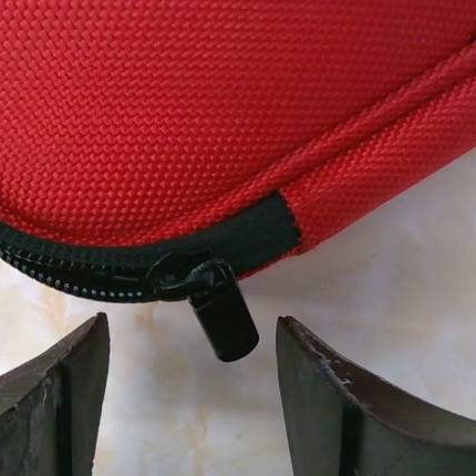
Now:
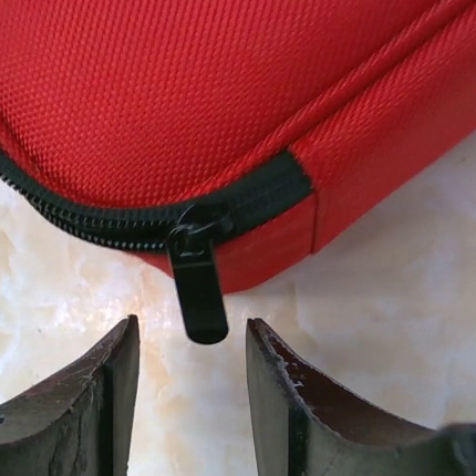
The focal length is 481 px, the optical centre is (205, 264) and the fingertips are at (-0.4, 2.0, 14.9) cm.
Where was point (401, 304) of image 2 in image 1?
[331, 315]
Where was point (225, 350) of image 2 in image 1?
[153, 343]
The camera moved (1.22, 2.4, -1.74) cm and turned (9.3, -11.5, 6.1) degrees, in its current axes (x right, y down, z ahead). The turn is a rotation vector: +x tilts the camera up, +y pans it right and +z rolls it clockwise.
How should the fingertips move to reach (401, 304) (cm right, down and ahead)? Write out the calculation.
Match in image 1: (331, 315)
Lens distortion: small
With the camera's turn undone = (331, 315) rotated by (-9.3, 11.5, -6.1) degrees = (457, 383)
Shift in y = 383 − 304 = 79 px
Pixels from centre = 383 − 264 = 119 px
Depth = (focal length × move down − pixels from centre × move ahead) / shift = (481 × 2.4 − 119 × (-1.74)) / 79 = (1154.4 − (-207.06)) / 79 = 1361.46 / 79 = 17.2 cm
Right of the camera = (x − centre x) × depth / focal length = (401 − 205) × 17.2 / 481 = 7.0 cm
Down from the camera = (y − centre y) × depth / focal length = (304 − 264) × 17.2 / 481 = 1.4 cm
From the fingertips = (right, down, depth) − fingertips = (7.0, 1.4, 17.2) − (-0.4, 2.0, 14.9) = (7.4, -0.6, 2.3) cm
Would closing now pinch that exact spot? no
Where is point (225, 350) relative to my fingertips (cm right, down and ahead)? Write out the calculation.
Match in image 1: (153, 343)
Lens distortion: small
With the camera's turn undone = (153, 343) rotated by (-9.3, 11.5, -6.1) degrees = (263, 426)
Shift in y = 426 − 350 = 76 px
Pixels from centre = 426 − 264 = 162 px
Depth = (focal length × move down − pixels from centre × move ahead) / shift = (481 × 2.4 − 162 × (-1.74)) / 76 = (1154.4 − (-281.88)) / 76 = 1436.28 / 76 = 18.9 cm
Right of the camera = (x − centre x) × depth / focal length = (225 − 205) × 18.9 / 481 = 0.8 cm
Down from the camera = (y − centre y) × depth / focal length = (350 − 264) × 18.9 / 481 = 3.4 cm
From the fingertips = (right, down, depth) − fingertips = (0.8, 3.4, 18.9) − (-0.4, 2.0, 14.9) = (1.2, 1.4, 4.0) cm
Would closing now pinch that exact spot? no
